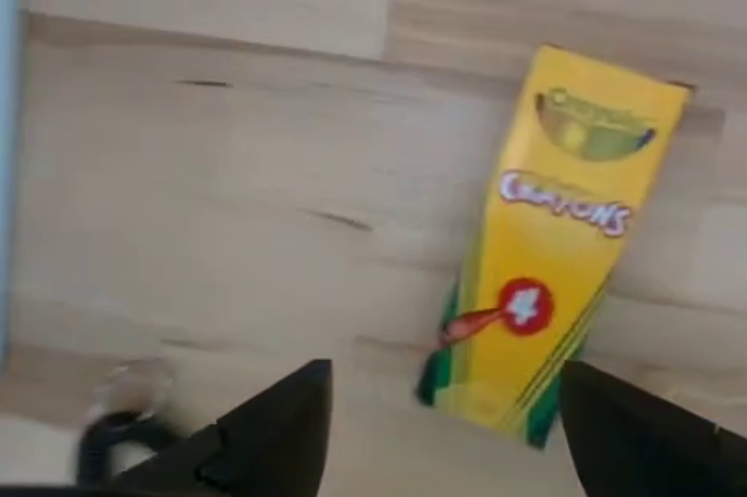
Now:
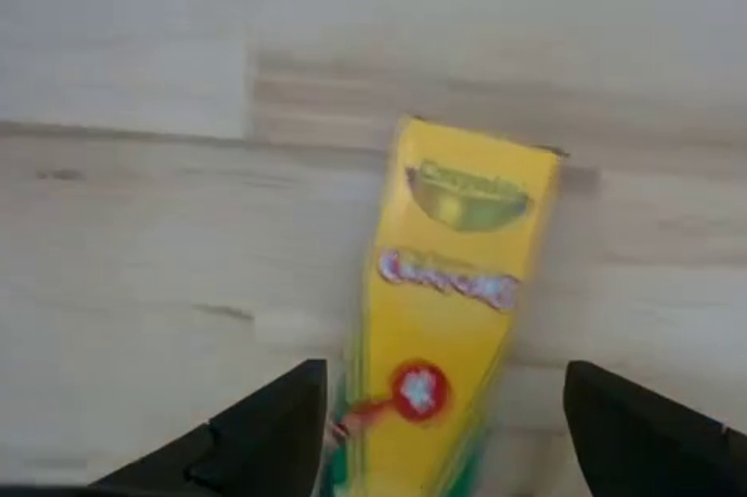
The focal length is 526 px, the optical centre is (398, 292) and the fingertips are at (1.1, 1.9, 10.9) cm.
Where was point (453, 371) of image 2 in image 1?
[560, 291]
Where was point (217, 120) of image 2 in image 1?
[354, 38]
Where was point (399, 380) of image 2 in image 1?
[507, 295]
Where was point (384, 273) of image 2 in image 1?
[504, 195]
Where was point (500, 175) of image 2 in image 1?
[628, 106]
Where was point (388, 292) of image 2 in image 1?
[505, 213]
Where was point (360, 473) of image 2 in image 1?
[461, 378]
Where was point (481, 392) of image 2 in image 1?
[586, 313]
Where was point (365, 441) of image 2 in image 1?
[469, 349]
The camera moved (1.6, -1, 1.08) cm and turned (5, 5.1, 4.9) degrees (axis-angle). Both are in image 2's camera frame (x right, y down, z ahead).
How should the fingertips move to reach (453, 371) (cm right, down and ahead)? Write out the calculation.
Match in image 1: (560, 291)
Lens distortion: small
Corrected for the turn = (560, 291) rotated by (-5, -5.1, -4.9) degrees = (512, 325)
Shift in x = 512 − 453 = 59 px
Pixels from centre = 512 − 398 = 114 px
Depth = (focal length × move right − pixels from centre × move ahead) ÷ shift = (526 × 1.6 − 114 × 1.08) ÷ 59 = (841.6 − 123.12) ÷ 59 = 718.48 ÷ 59 = 12.2 cm
Right of the camera = (x − centre x) × depth ÷ focal length = (453 − 398) × 12.2 ÷ 526 = 1.3 cm
Down from the camera = (y − centre y) × depth ÷ focal length = (371 − 292) × 12.2 ÷ 526 = 1.8 cm
Offset = (right, down, depth) − fingertips = (1.3, 1.8, 12.2) − (1.1, 1.9, 10.9) = (0.2, -0.1, 1.3) cm
Would the fingertips close on that exact spot? maybe
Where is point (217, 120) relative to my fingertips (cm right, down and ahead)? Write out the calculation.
Match in image 1: (354, 38)
Lens distortion: small
Corrected for the turn = (354, 38) rotated by (-5, -5.1, -4.9) degrees = (290, 96)
Shift in x = 290 − 217 = 73 px
Pixels from centre = 290 − 398 = -108 px
Depth = (focal length × move right − pixels from centre × move ahead) ÷ shift = (526 × 1.6 − (-108) × 1.08) ÷ 73 = (841.6 − (-116.64)) ÷ 73 = 958.24 ÷ 73 = 13.1 cm
Right of the camera = (x − centre x) × depth ÷ focal length = (217 − 398) × 13.1 ÷ 526 = -4.5 cm
Down from the camera = (y − centre y) × depth ÷ focal length = (120 − 292) × 13.1 ÷ 526 = -4.3 cm
Offset = (right, down, depth) − fingertips = (-4.5, -4.3, 13.1) − (1.1, 1.9, 10.9) = (-5.6, -6.2, 2.2) cm
Would the fingertips close on that exact spot? no
